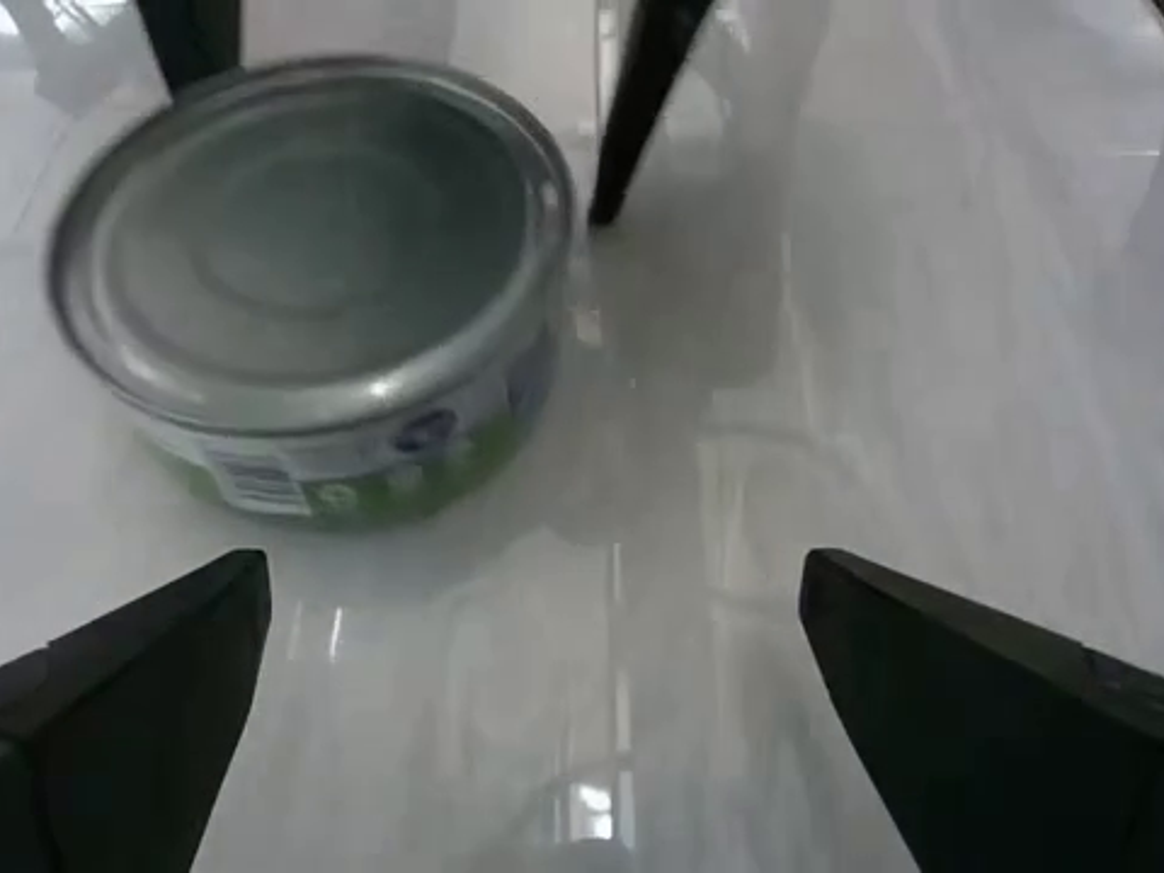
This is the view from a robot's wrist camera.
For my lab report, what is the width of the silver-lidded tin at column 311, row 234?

Around 0.081 m

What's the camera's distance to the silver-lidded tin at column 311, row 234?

Around 0.126 m

